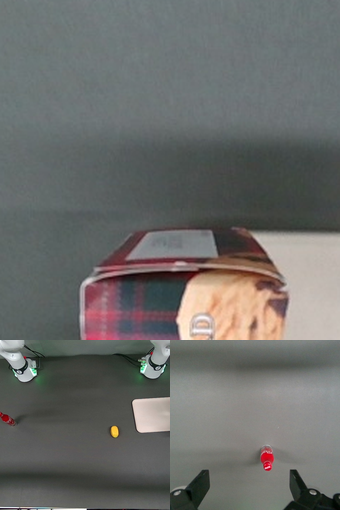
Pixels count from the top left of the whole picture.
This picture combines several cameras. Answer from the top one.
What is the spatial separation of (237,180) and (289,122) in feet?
0.102

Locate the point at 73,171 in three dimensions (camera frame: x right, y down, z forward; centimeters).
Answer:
(-3.8, 0.1, 23.2)

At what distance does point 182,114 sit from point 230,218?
47mm

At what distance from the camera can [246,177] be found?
9.00 inches

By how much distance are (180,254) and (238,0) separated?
13.9 centimetres

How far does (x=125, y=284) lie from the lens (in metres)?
0.091

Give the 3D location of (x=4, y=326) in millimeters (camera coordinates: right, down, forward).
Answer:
(-74, 71, 253)

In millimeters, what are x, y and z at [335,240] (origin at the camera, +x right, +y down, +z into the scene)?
(69, 29, 227)

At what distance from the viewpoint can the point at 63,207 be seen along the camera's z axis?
237 mm

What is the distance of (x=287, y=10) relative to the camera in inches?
8.38

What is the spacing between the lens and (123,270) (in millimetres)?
93

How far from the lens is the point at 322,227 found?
0.752 ft

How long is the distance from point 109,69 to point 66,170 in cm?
4.4

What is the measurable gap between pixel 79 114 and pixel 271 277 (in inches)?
5.86

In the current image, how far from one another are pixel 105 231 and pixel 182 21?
90mm

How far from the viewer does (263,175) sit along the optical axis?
228 mm

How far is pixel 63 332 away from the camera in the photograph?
252 mm

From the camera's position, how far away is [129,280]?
0.091m
